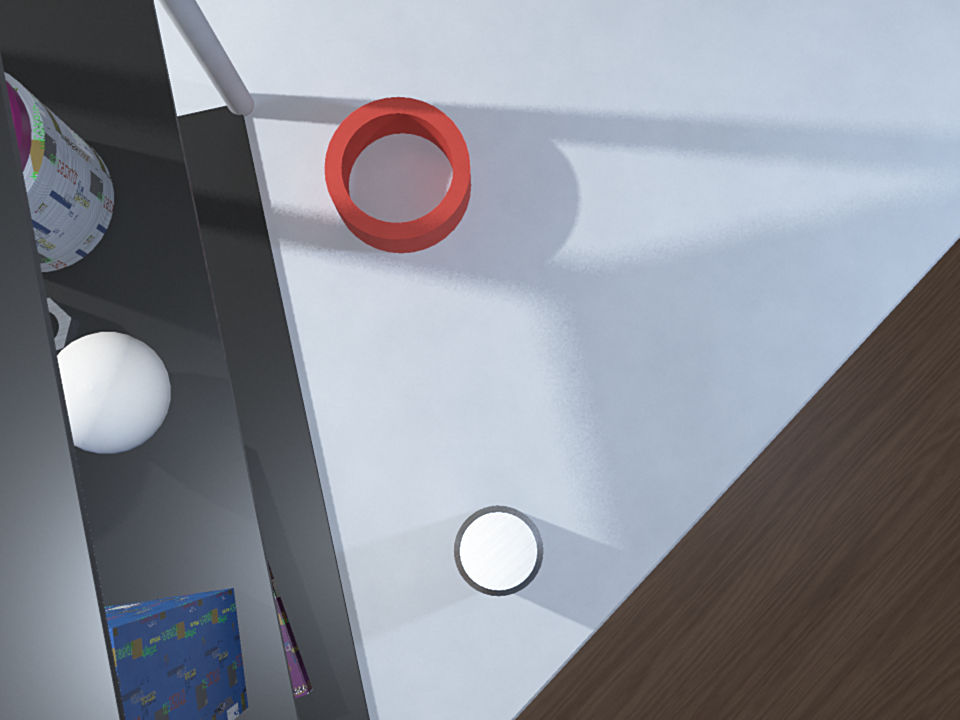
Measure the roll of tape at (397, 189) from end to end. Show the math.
Actual size ≈ 10.5 cm
Endpoints: (397, 97), (397, 252)
Apparent size = 252 - 97 = 155 px
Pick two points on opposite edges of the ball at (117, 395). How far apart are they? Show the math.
Actual size ≈ 5.5 cm
Endpoints: (106, 332), (128, 450)
Apparent size = sqrt((128 - 106)^2 + (450 - 332)^2) = 120 px
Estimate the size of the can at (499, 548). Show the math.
Actual size ≈ 5.2 cm
Endpoints: (499, 505), (499, 595)
Apparent size = 595 - 505 = 90 px
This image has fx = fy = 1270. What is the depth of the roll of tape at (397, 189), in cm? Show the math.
Depth = focal length * actual size / apparent size = 1270 * 10.5 / 155 = 86.0 cm
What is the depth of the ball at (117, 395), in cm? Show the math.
Depth = focal length * actual size / apparent size = 1270 * 5.5 / 120 = 58.2 cm
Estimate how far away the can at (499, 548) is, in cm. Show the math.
Depth = focal length * actual size / apparent size = 1270 * 5.2 / 90 = 73.4 cm
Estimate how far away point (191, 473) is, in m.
0.615
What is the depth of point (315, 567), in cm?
87.1
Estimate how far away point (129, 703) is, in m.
0.418
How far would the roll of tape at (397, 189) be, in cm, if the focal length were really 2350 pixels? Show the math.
Depth = focal length * actual size / apparent size = 2350 * 10.5 / 155 = 159.2 cm
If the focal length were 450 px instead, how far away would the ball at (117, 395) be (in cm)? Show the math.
Depth = focal length * actual size / apparent size = 450 * 5.5 / 120 = 20.6 cm
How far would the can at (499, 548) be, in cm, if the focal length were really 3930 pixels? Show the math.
Depth = focal length * actual size / apparent size = 3930 * 5.2 / 90 = 227.1 cm
